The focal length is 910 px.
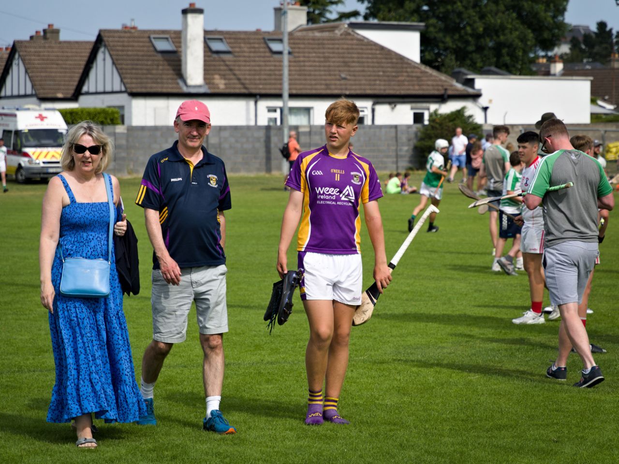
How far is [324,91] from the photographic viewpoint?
46438 millimetres

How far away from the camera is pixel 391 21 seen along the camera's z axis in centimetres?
7175

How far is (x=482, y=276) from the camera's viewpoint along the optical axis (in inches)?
540

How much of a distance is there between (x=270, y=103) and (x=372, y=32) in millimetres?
15087

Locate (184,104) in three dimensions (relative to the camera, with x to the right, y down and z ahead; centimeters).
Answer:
(-83, -85, 607)

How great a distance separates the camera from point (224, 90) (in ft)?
146

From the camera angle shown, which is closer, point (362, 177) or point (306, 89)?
point (362, 177)

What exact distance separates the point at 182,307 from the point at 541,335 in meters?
4.80

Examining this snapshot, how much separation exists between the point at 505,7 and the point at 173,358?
6914 cm

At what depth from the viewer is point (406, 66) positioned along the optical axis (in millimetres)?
49188

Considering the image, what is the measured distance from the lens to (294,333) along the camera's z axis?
31.3 feet

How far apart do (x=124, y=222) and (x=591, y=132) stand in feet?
149

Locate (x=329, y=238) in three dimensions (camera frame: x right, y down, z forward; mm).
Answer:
(129, 40, 6012)

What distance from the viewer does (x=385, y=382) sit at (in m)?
7.46

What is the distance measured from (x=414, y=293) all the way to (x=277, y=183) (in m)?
23.4

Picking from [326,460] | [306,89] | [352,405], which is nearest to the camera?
[326,460]

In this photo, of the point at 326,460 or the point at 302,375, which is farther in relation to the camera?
the point at 302,375

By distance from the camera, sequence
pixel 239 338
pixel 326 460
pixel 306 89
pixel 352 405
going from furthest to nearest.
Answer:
pixel 306 89 > pixel 239 338 > pixel 352 405 > pixel 326 460

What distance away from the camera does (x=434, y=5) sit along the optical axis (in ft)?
236

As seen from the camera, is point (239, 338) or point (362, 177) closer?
point (362, 177)

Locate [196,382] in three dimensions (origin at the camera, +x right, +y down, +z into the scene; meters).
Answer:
(-0.93, 1.23, 7.48)

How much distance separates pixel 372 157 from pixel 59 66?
23231 mm

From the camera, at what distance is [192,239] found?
5914 millimetres
